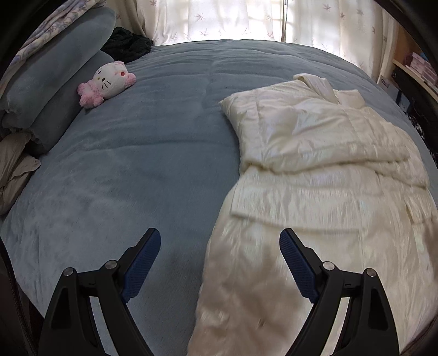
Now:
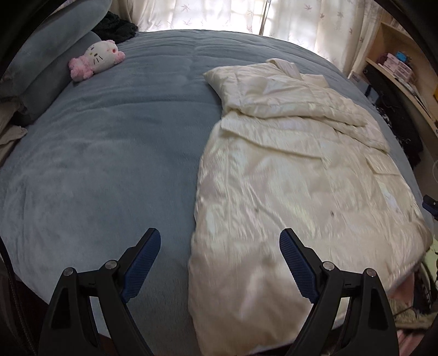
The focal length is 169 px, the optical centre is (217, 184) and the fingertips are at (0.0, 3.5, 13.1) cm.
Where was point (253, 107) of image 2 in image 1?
[278, 161]
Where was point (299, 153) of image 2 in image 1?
[332, 229]
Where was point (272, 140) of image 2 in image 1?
[300, 213]
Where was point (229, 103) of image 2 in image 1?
[247, 156]
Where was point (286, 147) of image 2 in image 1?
[317, 222]
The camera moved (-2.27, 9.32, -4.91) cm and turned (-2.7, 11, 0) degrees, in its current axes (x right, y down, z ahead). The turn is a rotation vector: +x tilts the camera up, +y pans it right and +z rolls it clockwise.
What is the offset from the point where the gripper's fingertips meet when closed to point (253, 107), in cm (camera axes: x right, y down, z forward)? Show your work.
In image 1: (278, 161)
Lens distortion: too large to triangulate
Depth by eye ≈ 27.2 cm
Right of the camera ≈ 6.2 cm
Down from the camera ≈ -13.6 cm
Offset = (right, down, depth) - fingertips = (6.2, -13.6, 27.2) - (0.0, 3.5, 13.1) = (6.2, -17.1, 14.1) cm
Is that point where the fingertips would close? no
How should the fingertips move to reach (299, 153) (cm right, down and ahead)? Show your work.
In image 1: (332, 229)
Lens distortion: too large to triangulate
Depth by eye ≈ 23.2 cm
Right of the camera ≈ 12.4 cm
Down from the camera ≈ -4.7 cm
Offset = (right, down, depth) - fingertips = (12.4, -4.7, 23.2) - (0.0, 3.5, 13.1) = (12.4, -8.2, 10.1) cm
Is that point where the fingertips would close? no
